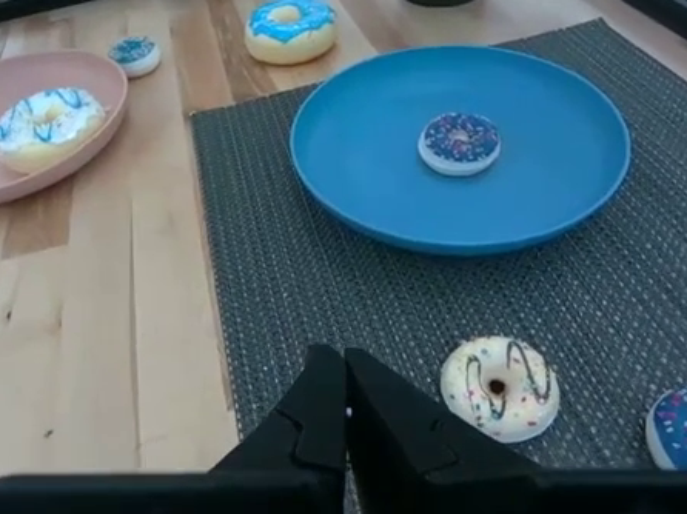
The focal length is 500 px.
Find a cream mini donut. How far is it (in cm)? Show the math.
Location: (290, 30)
Edges: (247, 32), (335, 32)
Span in pixels = 335 - 247 = 88 px
Real span ≈ 7.5 cm
Depth = focal length × real span / span in pixels = 500 × 7.5 / 88 = 42.6 cm
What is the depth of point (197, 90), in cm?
42.6
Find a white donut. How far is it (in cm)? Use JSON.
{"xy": [43, 128], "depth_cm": 34.5}
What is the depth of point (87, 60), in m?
0.43
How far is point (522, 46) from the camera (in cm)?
41.1
